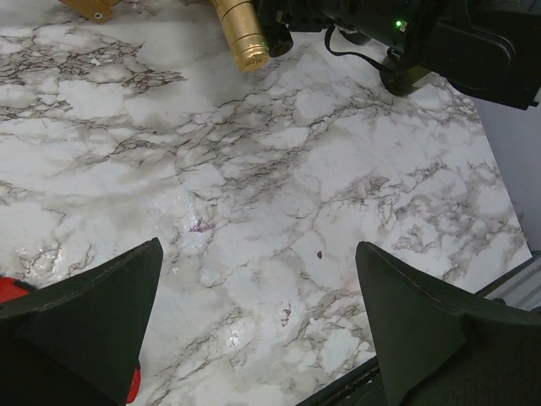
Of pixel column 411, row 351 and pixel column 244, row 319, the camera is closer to pixel column 411, row 351.
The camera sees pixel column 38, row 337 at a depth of 3 inches.
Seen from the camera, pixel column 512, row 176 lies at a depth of 25 inches.
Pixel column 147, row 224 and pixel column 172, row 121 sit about 5 inches from each other.
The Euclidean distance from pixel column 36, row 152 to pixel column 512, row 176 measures 30 inches.
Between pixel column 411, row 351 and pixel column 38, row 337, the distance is 4 inches.
